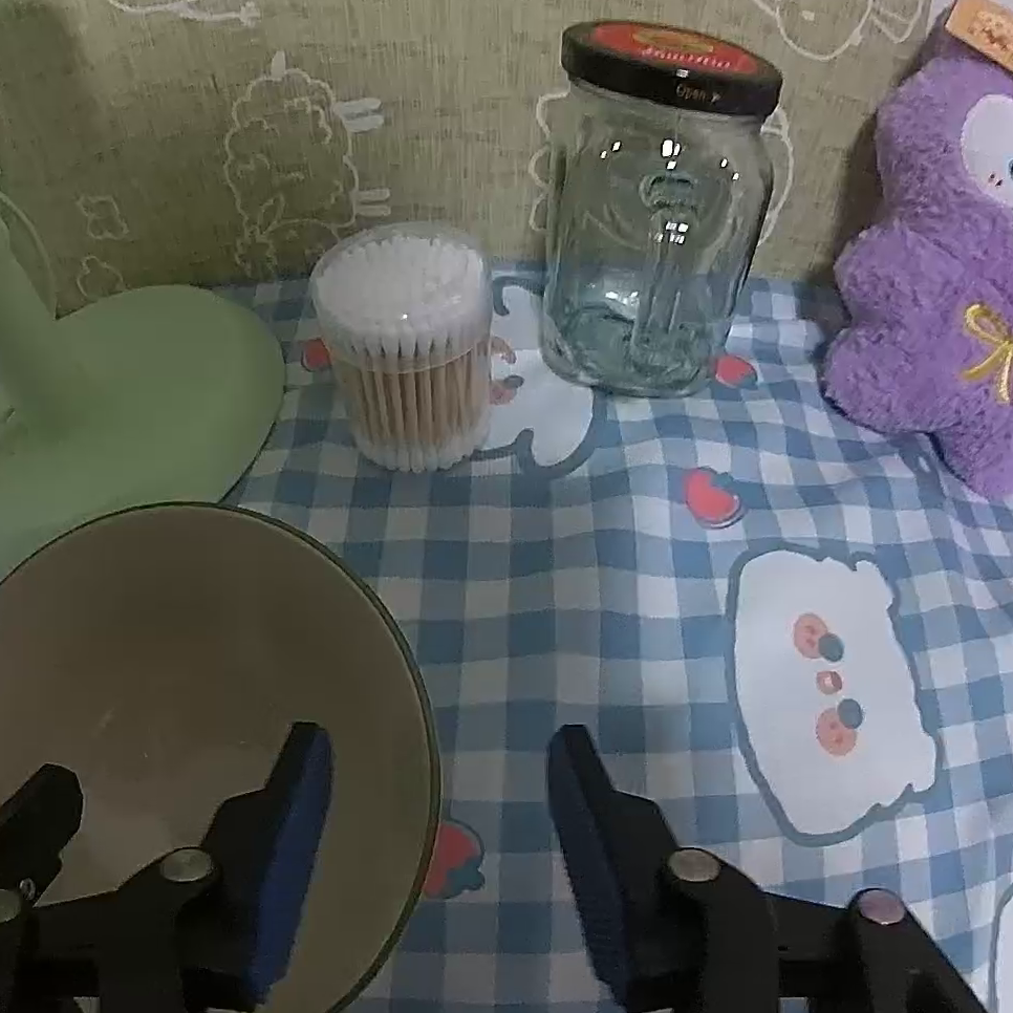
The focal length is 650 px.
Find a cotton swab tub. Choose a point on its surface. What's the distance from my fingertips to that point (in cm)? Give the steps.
Where the fingertips would meet: at (443, 758), depth ≈ 12.9 cm
Cotton swab tub: at (407, 364), depth ≈ 18.8 cm
Forward = object depth - fingertip depth = 18.8 - 12.9 = 5.9 cm
Right of the fingertips ≈ -1.0 cm
Down from the fingertips ≈ -10.2 cm
Total distance = √(forward² + right² + down²) = √(5.9² + (-1.0)² + (-10.2)²) = 11.8 cm
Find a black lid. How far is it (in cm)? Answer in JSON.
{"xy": [673, 71], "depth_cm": 12.9}
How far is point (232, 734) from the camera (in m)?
0.159
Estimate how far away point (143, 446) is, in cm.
22.8
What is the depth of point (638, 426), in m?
0.239
